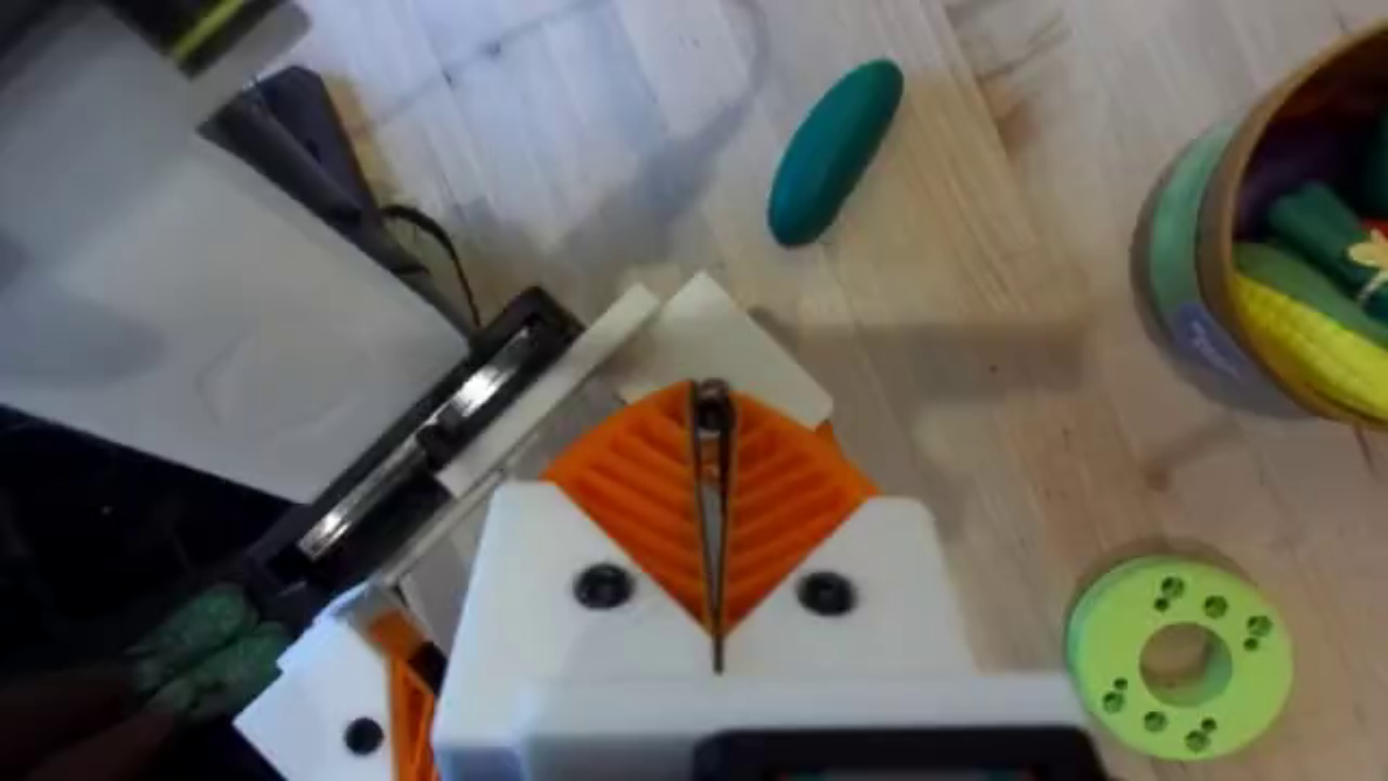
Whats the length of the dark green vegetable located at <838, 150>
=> 91 mm
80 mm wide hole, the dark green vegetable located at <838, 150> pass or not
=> Yes
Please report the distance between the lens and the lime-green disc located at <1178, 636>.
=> 362 mm
